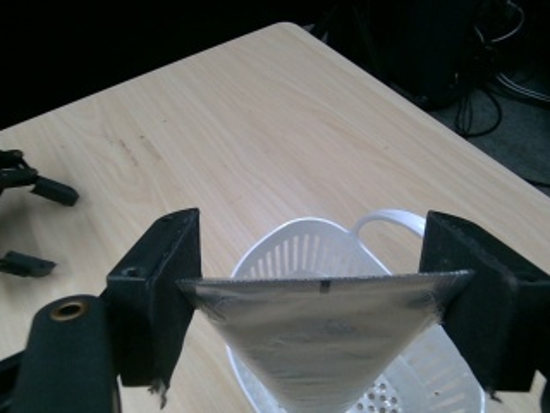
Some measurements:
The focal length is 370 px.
From where this photo was taken, how far away is the spot at pixel (306, 228) in cm? No need to be exact. Digits only.
Answer: 27
distance camera the silvery pouch located at (323, 336)
I need it in cm. No need to be exact. Digits only.
Answer: 8
Which is further into the scene, the spot at pixel (200, 391) or the spot at pixel (356, 289)?
Answer: spot at pixel (200, 391)
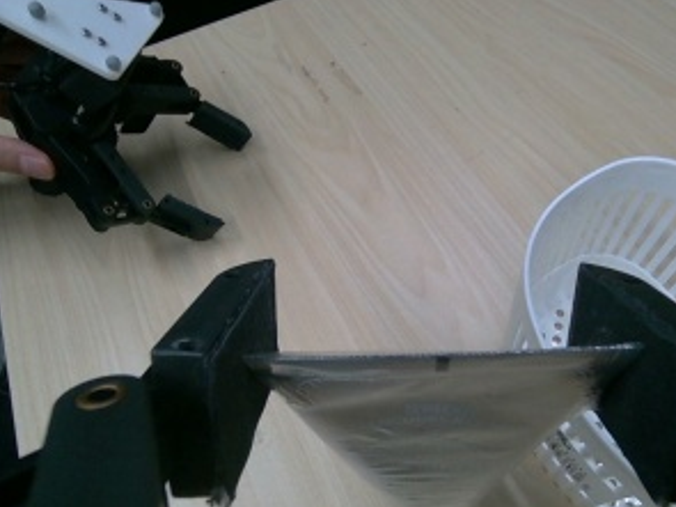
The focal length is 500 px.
From where this photo was taken, how far away is the spot at pixel (106, 326) in cm? No need to be exact. Digits only.
Answer: 31
distance camera the spot at pixel (143, 395)
I need it in cm. No need to be exact. Digits only.
Answer: 7
Which is further into the scene, the spot at pixel (296, 443) or the spot at pixel (477, 193)?
Answer: spot at pixel (477, 193)
